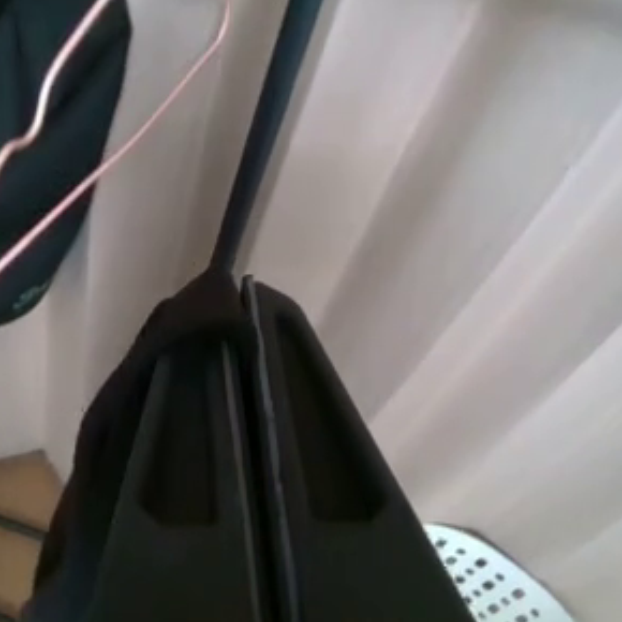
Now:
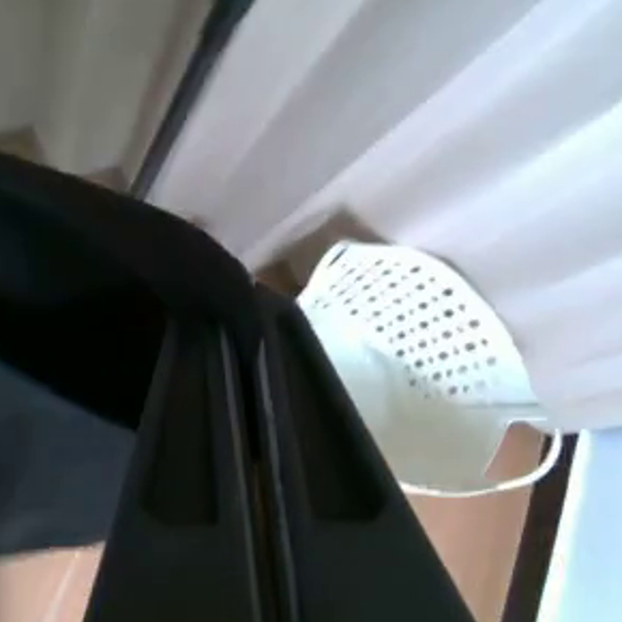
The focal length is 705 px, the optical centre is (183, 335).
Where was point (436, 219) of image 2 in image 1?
[450, 487]
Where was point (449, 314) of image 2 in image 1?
[489, 586]
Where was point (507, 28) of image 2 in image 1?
[455, 319]
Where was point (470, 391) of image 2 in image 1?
out of view
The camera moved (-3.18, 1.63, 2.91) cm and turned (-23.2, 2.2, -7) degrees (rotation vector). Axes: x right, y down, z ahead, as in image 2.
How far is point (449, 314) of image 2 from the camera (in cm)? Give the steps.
Match in image 1: (489, 586)
Lens distortion: small
Corrected for the turn = (489, 586) rotated by (23.2, -2.2, 7) degrees = (425, 320)
Disparity in x = 425 - 449 = -24 px
Pixels from centre = 425 - 183 = 242 px
Depth = (focal length * move right - pixels from centre * move ahead) / disparity = (705 * (-3.18) - 242 * 2.91) / (-24) = (-2241.9 - 704.22) / (-24) = -2946.12 / (-24) = 122.8 cm
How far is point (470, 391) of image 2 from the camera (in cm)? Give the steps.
Match in image 1: out of view, so can't triangulate
Depth: about 125.4 cm
